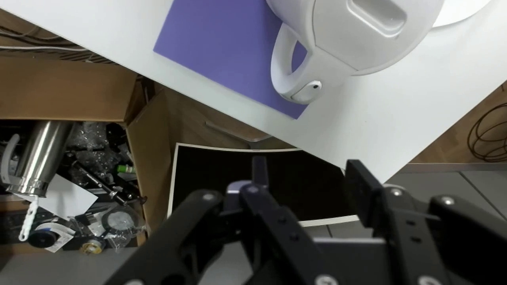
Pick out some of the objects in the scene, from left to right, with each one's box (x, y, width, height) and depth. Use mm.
1. cardboard box: [0, 57, 171, 175], 776 mm
2. white paper sheet: [16, 175, 82, 45], 902 mm
3. clear plastic bag: [67, 122, 41, 28], 871 mm
4. clear plastic bag: [76, 147, 46, 28], 966 mm
5. roll of tape: [80, 238, 26, 17], 990 mm
6. clear plastic bag: [88, 205, 60, 47], 965 mm
7. purple paper sheet: [154, 0, 152, 118], 417 mm
8. black panel: [173, 146, 183, 74], 1257 mm
9. white electric kettle: [267, 0, 177, 104], 243 mm

